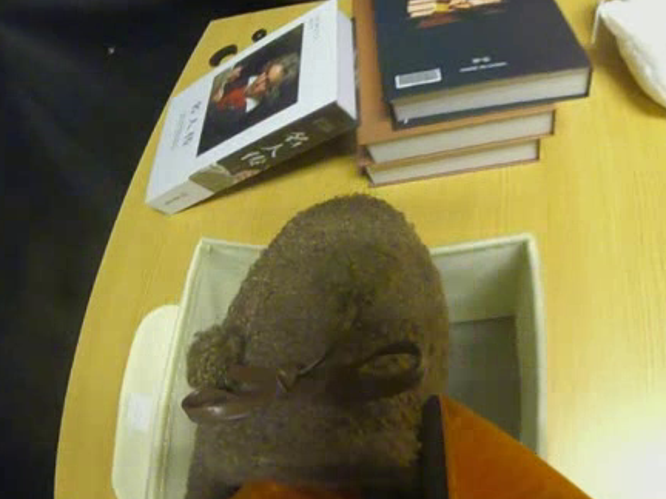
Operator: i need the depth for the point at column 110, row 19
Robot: 716 mm
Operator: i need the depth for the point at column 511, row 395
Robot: 348 mm
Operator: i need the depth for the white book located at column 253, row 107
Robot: 460 mm
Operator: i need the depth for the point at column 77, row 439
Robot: 474 mm
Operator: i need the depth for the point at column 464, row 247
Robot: 239 mm
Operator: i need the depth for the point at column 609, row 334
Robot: 351 mm
